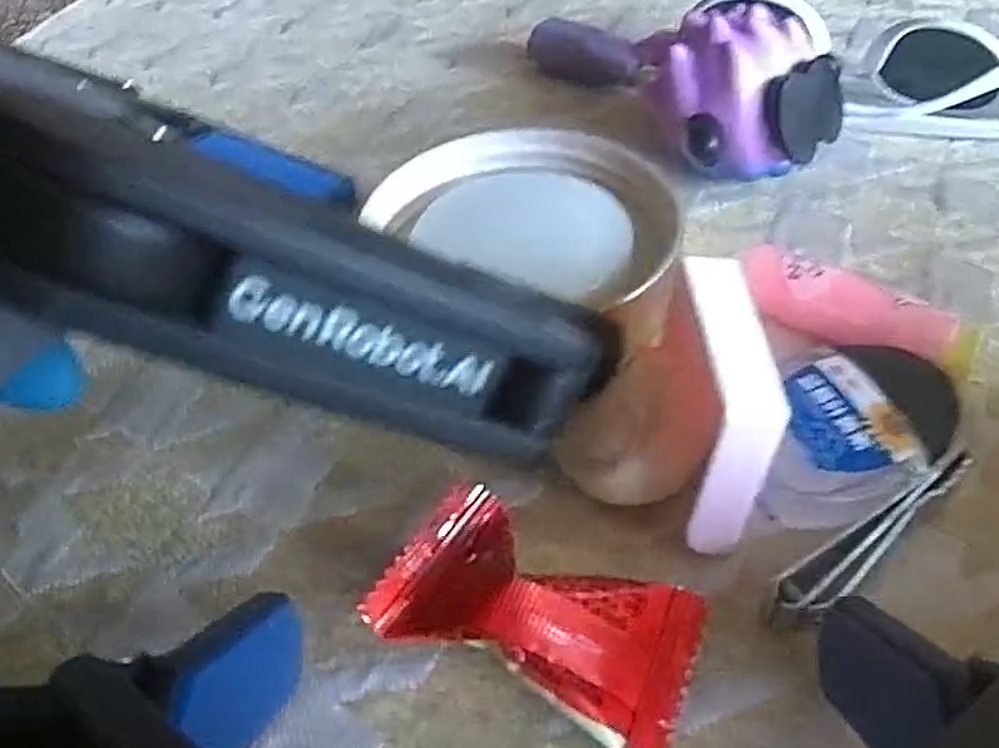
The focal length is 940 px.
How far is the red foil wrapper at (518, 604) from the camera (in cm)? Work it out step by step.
Actual size ~ 5.6 cm
Endpoints: (404, 546), (685, 690)
Size in the image = sqrt((685 - 404)**2 + (690 - 546)**2) = 316 px
Distance from the camera = focal length * actual size / size in the image = 940 * 5.6 / 316 = 16.7 cm
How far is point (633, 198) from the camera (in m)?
0.223
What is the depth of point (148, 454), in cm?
20.2
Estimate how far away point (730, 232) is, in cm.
25.0
